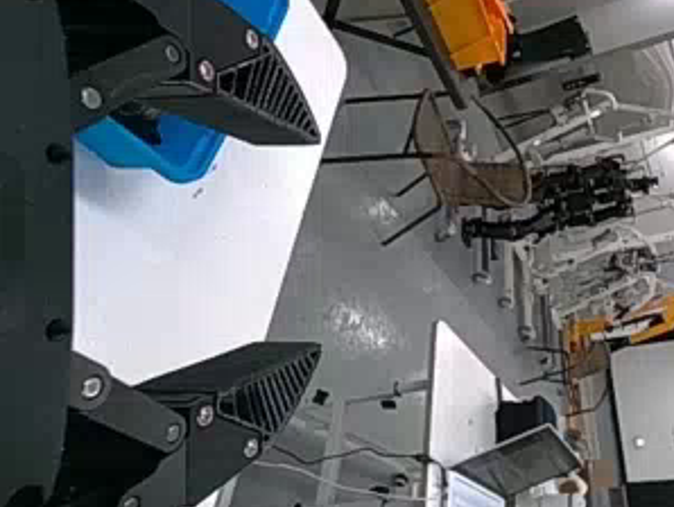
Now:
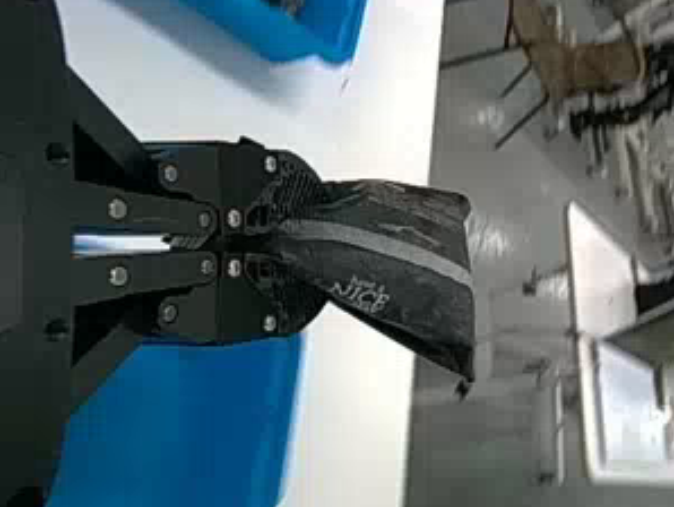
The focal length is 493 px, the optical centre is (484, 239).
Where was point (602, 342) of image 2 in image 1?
[453, 472]
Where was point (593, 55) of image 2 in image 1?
[485, 175]
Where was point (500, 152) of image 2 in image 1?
[387, 251]
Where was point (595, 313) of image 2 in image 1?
[452, 436]
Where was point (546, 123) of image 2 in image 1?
[437, 227]
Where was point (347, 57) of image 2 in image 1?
[196, 177]
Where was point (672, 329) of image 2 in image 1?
[526, 456]
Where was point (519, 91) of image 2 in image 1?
[413, 194]
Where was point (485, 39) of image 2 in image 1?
[385, 144]
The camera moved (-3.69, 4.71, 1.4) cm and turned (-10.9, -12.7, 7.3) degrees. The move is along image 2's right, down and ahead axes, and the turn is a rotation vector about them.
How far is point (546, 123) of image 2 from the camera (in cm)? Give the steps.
In image 1: (437, 227)
Lens distortion: small
With the camera's turn undone = (437, 227) rotated by (10.9, 12.7, -7.3) degrees = (540, 130)
Disparity in y = 130 - 123 = 7 px, too small to triangulate
Depth by eye ≈ 308.9 cm
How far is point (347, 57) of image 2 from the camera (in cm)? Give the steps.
In image 1: (196, 177)
Lens distortion: small
With the camera's turn undone = (196, 177) rotated by (10.9, 12.7, -7.3) degrees = (310, 118)
Disparity in y = 118 - 57 = 61 px
Pixels from centre = 118 - 239 = -121 px
Depth = (focal length · move down - pixels from centre · move ahead) / disparity = (493 · 4.71 - (-121) · 1.4) / 61 = (2322.03 - (-169.4)) / 61 = 2491.43 / 61 = 40.8 cm
